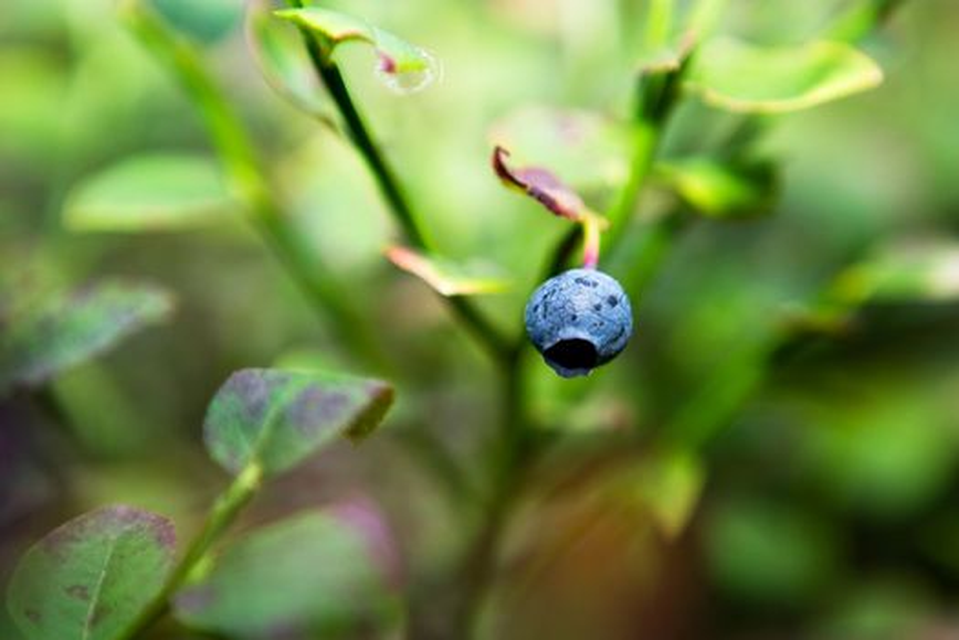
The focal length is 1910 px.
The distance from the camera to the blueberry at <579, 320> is 13 centimeters.
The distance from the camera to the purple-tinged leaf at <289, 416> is 14 centimeters.
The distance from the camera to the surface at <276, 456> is 14 centimeters.
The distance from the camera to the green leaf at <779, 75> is 16 centimeters.
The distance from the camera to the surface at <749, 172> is 17 centimeters.
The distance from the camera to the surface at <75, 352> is 16 centimeters.
